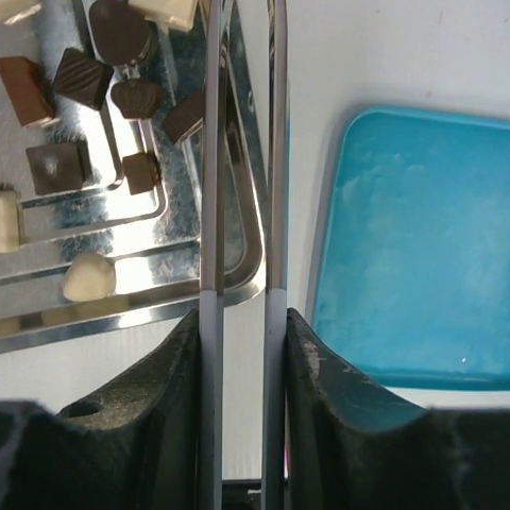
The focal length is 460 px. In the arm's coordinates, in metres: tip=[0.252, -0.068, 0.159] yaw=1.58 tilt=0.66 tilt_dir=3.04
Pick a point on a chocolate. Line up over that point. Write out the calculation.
Chocolate: at (84, 74)
Spot straight below the gripper: (226, 232)
Error right in the picture: about -0.076 m
Error up in the picture: about 0.093 m
Picture right, in the arm's axes = (cos(yaw), sin(yaw)) = (cos(1.58), sin(1.58)) = (-0.009, 1.000)
Picture up, in the arm's axes = (-sin(yaw), cos(yaw)) = (-1.000, -0.009)
Move = error right * picture right + error up * picture up = -0.076 * (-0.009, 1.000) + 0.093 * (-1.000, -0.009) = (-0.092, -0.077) m
New position = tip + move = (0.252, -0.068) + (-0.092, -0.077) = (0.160, -0.145) m
Distance to move = sqrt((-0.092)^2 + (-0.077)^2) = 0.120 m
Lined up to begin with (within 0.02 m)? 0.120 >= 0.02, so no
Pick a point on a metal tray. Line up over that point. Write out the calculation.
Metal tray: at (140, 228)
Spot straight below the gripper: (226, 232)
Error right in the picture: about -0.054 m
Error up in the picture: about 0.003 m
Picture right, in the arm's axes = (cos(yaw), sin(yaw)) = (cos(1.58), sin(1.58)) = (-0.009, 1.000)
Picture up, in the arm's axes = (-sin(yaw), cos(yaw)) = (-1.000, -0.009)
Move = error right * picture right + error up * picture up = -0.054 * (-0.009, 1.000) + 0.003 * (-1.000, -0.009) = (-0.003, -0.054) m
New position = tip + move = (0.252, -0.068) + (-0.003, -0.054) = (0.249, -0.122) m
Distance to move = sqrt((-0.003)^2 + (-0.054)^2) = 0.054 m
Lined up to begin with (within 0.02 m)? 0.054 >= 0.02, so no
